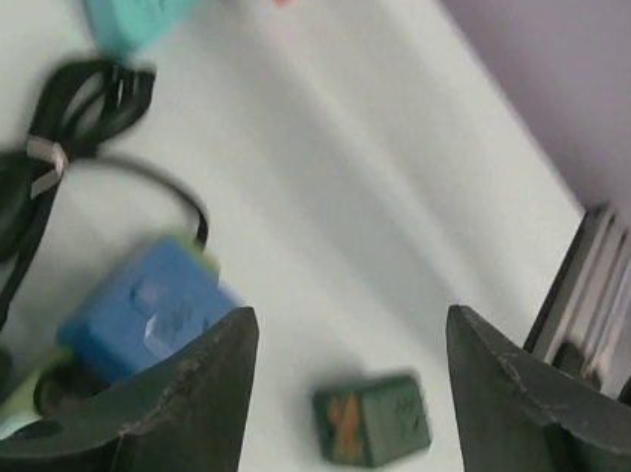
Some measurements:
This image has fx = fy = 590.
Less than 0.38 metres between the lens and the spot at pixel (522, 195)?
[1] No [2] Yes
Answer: 1
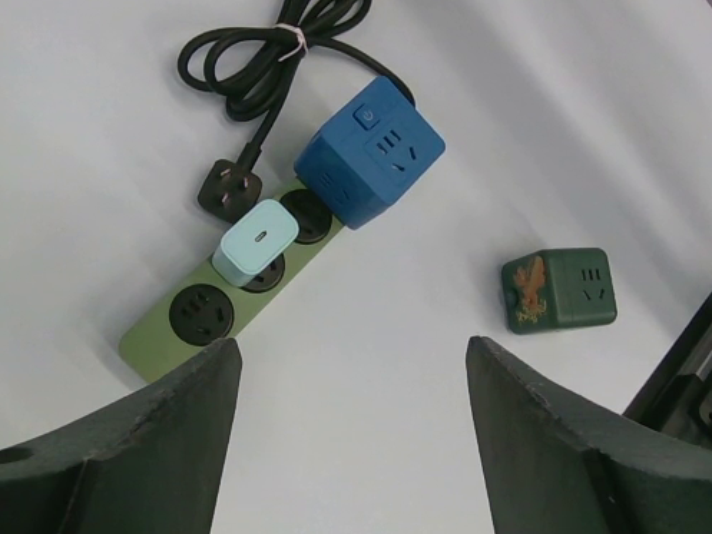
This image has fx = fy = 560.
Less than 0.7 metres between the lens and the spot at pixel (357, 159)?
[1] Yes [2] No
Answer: 1
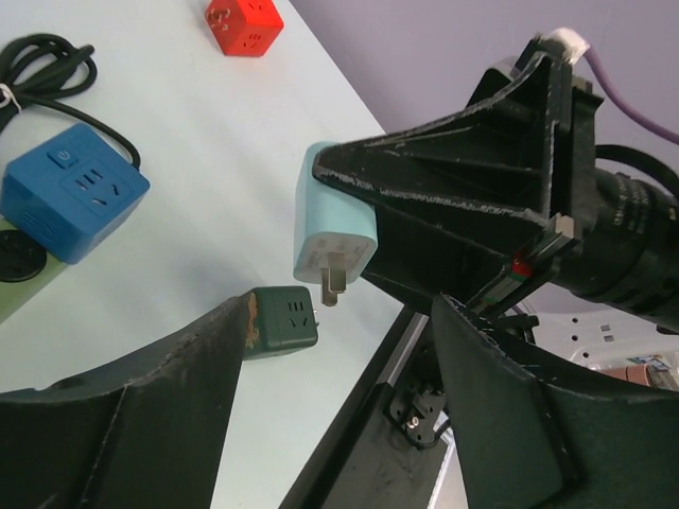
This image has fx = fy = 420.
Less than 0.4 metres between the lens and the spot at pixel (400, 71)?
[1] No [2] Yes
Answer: 1
